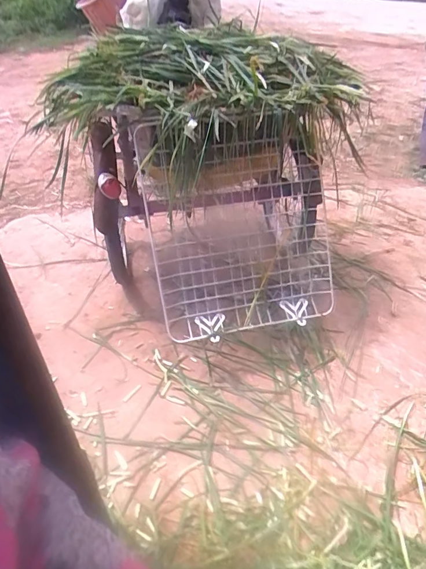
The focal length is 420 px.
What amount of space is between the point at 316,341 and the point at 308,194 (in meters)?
0.41

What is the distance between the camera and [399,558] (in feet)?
2.37

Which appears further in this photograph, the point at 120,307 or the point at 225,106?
the point at 120,307

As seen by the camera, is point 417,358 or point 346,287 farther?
point 346,287

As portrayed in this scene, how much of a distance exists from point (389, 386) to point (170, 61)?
37.72 inches

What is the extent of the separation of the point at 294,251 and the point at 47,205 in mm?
1331

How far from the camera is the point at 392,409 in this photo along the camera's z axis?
1003mm

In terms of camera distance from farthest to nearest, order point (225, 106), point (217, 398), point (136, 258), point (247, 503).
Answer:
1. point (136, 258)
2. point (217, 398)
3. point (225, 106)
4. point (247, 503)

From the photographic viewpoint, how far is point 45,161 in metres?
2.31

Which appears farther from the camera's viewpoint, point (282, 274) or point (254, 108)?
point (282, 274)

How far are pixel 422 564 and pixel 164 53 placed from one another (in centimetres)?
117.1

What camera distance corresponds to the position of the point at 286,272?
106.9 cm

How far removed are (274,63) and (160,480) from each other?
96.4cm

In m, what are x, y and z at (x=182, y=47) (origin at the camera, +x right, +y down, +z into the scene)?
(-0.074, -0.577, 1.019)

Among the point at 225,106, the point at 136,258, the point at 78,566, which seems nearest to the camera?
the point at 78,566

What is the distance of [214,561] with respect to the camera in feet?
2.33

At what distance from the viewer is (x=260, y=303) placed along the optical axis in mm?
1105

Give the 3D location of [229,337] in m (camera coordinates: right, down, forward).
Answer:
(0.047, 0.150, 1.182)

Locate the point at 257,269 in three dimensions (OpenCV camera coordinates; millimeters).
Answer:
(111, -37, 1051)

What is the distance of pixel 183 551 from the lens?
2.436 ft

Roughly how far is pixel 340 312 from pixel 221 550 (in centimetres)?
74.0

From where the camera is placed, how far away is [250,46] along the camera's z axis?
1051 mm

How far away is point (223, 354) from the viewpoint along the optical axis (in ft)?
3.75
